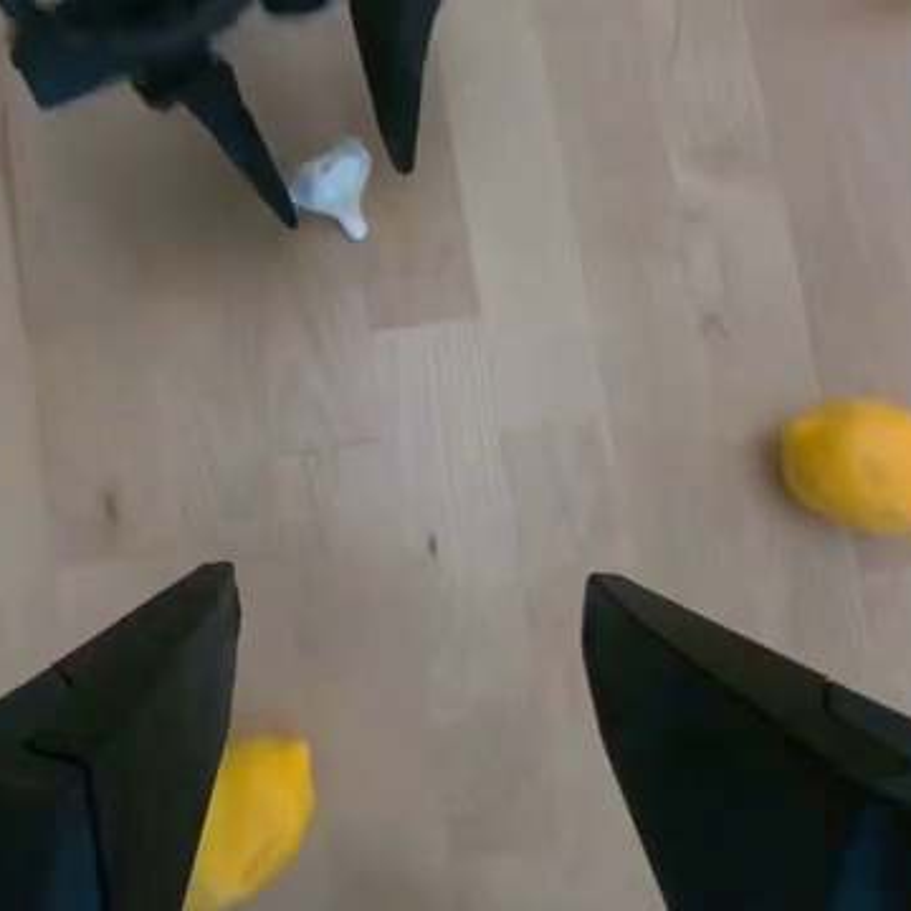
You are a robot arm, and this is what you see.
The axial distance from the jaws to the yellow lemon at x=876, y=464 is 18.5 cm.
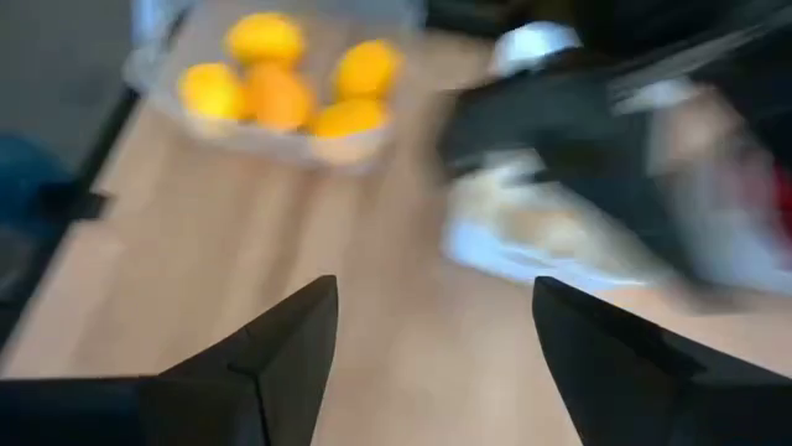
The axial distance from the jaws to the yellow lemon at x=265, y=37 is 26.7 cm.
